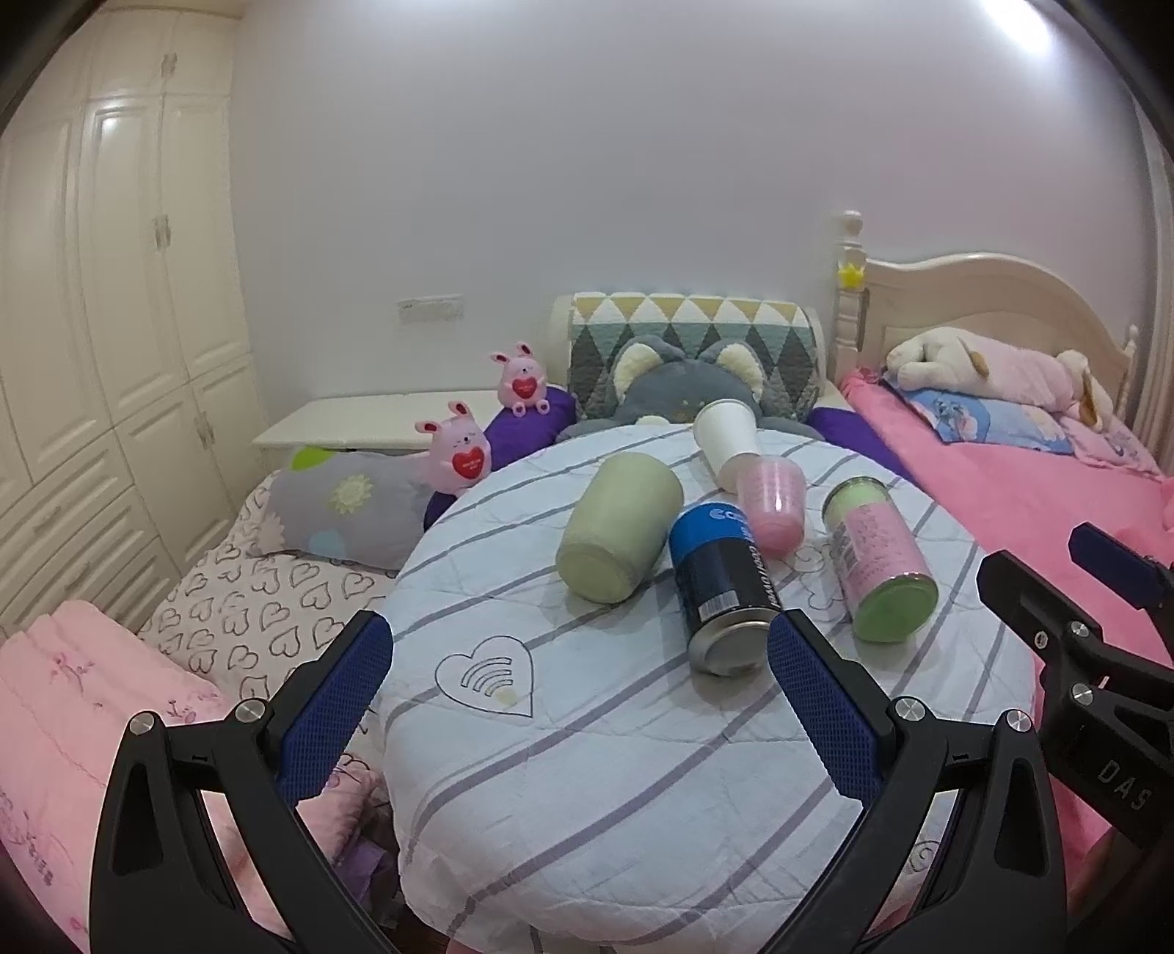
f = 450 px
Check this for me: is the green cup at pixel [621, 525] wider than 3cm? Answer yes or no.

Yes.

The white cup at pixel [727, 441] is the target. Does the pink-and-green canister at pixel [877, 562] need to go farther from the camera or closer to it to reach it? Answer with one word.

farther

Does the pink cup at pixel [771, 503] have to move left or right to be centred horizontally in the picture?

left

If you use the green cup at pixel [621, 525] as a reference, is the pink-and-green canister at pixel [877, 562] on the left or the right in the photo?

right

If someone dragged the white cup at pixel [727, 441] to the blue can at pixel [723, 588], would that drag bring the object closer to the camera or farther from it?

closer

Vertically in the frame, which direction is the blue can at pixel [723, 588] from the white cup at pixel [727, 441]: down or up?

down

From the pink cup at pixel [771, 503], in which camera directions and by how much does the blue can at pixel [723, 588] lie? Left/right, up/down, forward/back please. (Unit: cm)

left 7, down 4 and back 8

